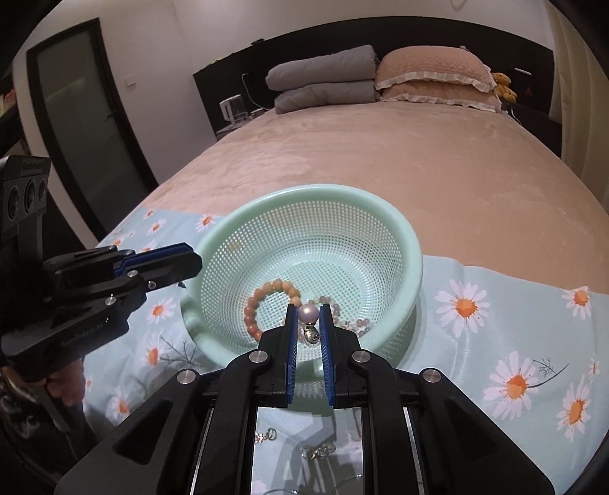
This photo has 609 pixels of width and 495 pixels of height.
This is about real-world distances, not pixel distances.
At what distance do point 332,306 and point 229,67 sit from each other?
84.38 inches

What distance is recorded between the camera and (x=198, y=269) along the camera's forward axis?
14.7 centimetres

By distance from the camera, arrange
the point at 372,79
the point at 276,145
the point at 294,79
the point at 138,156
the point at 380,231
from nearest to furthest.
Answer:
the point at 380,231 → the point at 276,145 → the point at 372,79 → the point at 294,79 → the point at 138,156

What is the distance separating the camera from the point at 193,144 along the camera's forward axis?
6.106ft

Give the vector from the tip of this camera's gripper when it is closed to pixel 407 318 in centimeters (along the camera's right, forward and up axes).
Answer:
(6.4, 0.5, -0.5)

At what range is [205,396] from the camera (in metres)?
0.06

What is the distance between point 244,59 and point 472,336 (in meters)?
2.13

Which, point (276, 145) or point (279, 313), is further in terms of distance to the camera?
point (276, 145)

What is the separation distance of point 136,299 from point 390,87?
1.36 m

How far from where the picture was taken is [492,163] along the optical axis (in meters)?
0.35

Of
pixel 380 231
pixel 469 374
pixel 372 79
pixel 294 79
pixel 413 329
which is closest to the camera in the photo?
pixel 469 374

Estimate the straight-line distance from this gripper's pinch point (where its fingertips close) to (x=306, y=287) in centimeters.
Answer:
12.9

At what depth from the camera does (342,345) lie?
0.293 ft

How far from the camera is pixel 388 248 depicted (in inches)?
8.48

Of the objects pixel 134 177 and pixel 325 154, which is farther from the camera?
pixel 134 177

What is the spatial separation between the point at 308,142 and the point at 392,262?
0.53 meters

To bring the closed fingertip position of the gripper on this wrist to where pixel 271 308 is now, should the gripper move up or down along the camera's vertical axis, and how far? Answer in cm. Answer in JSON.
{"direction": "down", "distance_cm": 2.2}

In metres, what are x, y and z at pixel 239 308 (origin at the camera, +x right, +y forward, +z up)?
(-0.072, 0.249, -0.061)

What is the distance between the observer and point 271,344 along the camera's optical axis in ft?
0.29

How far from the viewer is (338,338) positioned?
0.306 feet

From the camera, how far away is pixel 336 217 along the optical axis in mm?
265

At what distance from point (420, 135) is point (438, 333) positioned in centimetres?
55.7

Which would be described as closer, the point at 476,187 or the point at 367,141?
the point at 476,187

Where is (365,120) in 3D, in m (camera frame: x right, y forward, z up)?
(0.218, 0.710, 0.466)

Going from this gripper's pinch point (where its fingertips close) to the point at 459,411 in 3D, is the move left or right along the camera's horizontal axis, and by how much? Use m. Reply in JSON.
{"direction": "right", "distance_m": 0.046}

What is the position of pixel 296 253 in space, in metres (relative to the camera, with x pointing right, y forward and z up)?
(-0.009, 0.296, 0.000)

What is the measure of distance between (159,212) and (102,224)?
1250 millimetres
